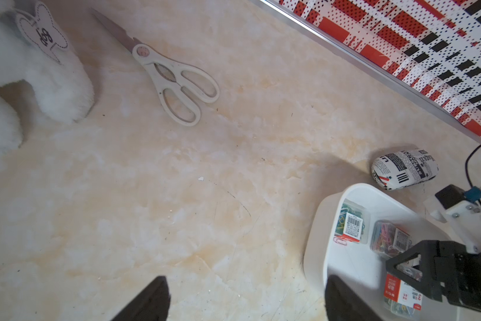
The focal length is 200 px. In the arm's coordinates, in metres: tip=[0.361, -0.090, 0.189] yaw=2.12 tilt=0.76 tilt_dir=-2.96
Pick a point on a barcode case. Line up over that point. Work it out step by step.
Barcode case: pixel (351, 224)
Where the gripper would land: (202, 246)
Gap right in the image ~ 0.221 m
Gap up in the image ~ 0.026 m
Image right, in the arm's axes = (cos(yaw), sin(yaw)) = (cos(2.12), sin(2.12)) = (-0.522, 0.853)
Image up, in the arm's axes = (-sin(yaw), cos(yaw)) = (-0.853, -0.522)
Move = gap right * image right + gap up * image up = 0.221 * (-0.522, 0.853) + 0.026 * (-0.853, -0.522) = (-0.138, 0.175) m
New position = tip + move = (0.361, -0.090) + (-0.138, 0.175) = (0.223, 0.085) m
Distance to move = sqrt((-0.138)**2 + 0.175**2) = 0.223 m
Lined up before the move (within 0.02 m)? 0.223 >= 0.02, so no
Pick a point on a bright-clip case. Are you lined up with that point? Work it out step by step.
Bright-clip case: pixel (388, 240)
Where the gripper would land: (202, 246)
Gap right in the image ~ 0.305 m
Gap up in the image ~ 0.001 m
Image right, in the arm's axes = (cos(yaw), sin(yaw)) = (cos(2.12), sin(2.12)) = (-0.522, 0.853)
Image up, in the arm's axes = (-sin(yaw), cos(yaw)) = (-0.853, -0.522)
Move = gap right * image right + gap up * image up = 0.305 * (-0.522, 0.853) + 0.001 * (-0.853, -0.522) = (-0.160, 0.260) m
New position = tip + move = (0.361, -0.090) + (-0.160, 0.260) = (0.201, 0.170) m
Distance to move = sqrt((-0.160)**2 + 0.260**2) = 0.305 m
Lined up (within 0.02 m)? 0.305 >= 0.02, so no
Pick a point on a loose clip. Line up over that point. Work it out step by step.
Loose clip: pixel (341, 242)
Where the gripper would land: (202, 246)
Gap right in the image ~ 0.222 m
Gap up in the image ~ -0.002 m
Image right, in the arm's axes = (cos(yaw), sin(yaw)) = (cos(2.12), sin(2.12)) = (-0.522, 0.853)
Image up, in the arm's axes = (-sin(yaw), cos(yaw)) = (-0.853, -0.522)
Move = gap right * image right + gap up * image up = 0.222 * (-0.522, 0.853) + (-0.002) * (-0.853, -0.522) = (-0.114, 0.190) m
New position = tip + move = (0.361, -0.090) + (-0.114, 0.190) = (0.247, 0.100) m
Distance to move = sqrt((-0.114)**2 + 0.190**2) = 0.222 m
Lined up before the move (within 0.02 m)? 0.222 >= 0.02, so no
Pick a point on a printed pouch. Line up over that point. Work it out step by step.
Printed pouch: pixel (404, 169)
Where the gripper would land: (202, 246)
Gap right in the image ~ 0.341 m
Gap up in the image ~ 0.114 m
Image right, in the arm's axes = (cos(yaw), sin(yaw)) = (cos(2.12), sin(2.12)) = (-0.522, 0.853)
Image up, in the arm's axes = (-sin(yaw), cos(yaw)) = (-0.853, -0.522)
Move = gap right * image right + gap up * image up = 0.341 * (-0.522, 0.853) + 0.114 * (-0.853, -0.522) = (-0.275, 0.231) m
New position = tip + move = (0.361, -0.090) + (-0.275, 0.231) = (0.086, 0.141) m
Distance to move = sqrt((-0.275)**2 + 0.231**2) = 0.359 m
Lined up before the move (within 0.02 m)? 0.359 >= 0.02, so no
